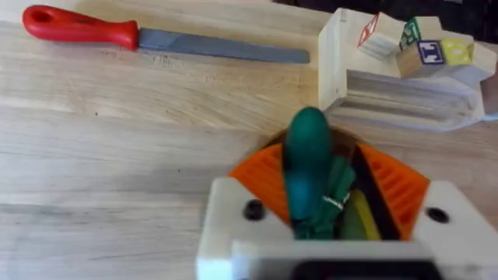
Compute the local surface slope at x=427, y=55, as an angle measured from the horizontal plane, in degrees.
2
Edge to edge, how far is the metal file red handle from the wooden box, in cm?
21.1
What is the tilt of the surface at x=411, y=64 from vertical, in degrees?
4
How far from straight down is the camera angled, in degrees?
19
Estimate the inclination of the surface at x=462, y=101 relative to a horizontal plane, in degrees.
8
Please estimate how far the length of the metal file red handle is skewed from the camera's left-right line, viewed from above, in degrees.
2
